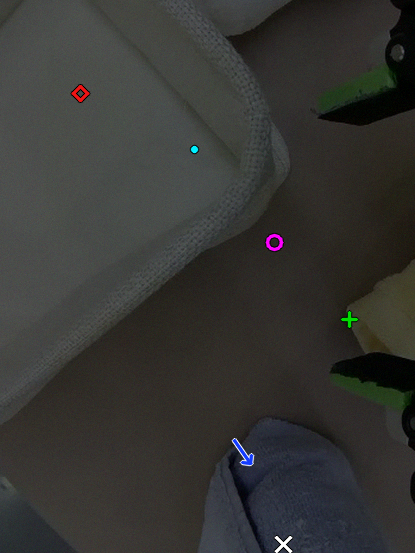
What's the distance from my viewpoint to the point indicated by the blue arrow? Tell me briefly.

Maybe 23.4 cm.

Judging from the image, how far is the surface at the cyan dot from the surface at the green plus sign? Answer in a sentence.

I'd say 12.8 cm.

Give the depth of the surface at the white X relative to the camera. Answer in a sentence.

It's about 16.7 cm away.

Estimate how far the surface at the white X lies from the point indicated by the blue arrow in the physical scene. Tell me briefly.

Somewhere around 6.9 cm.

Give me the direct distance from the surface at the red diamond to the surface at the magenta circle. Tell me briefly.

Looks like 14.7 cm.

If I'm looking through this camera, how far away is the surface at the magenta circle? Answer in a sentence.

The camera is 24.5 cm from the surface at the magenta circle.

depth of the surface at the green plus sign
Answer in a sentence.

The depth is 22.9 cm.

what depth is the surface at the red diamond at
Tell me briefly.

Looks like 23.6 cm.

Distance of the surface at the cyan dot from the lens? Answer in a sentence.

The surface at the cyan dot sits about 23.4 cm away.

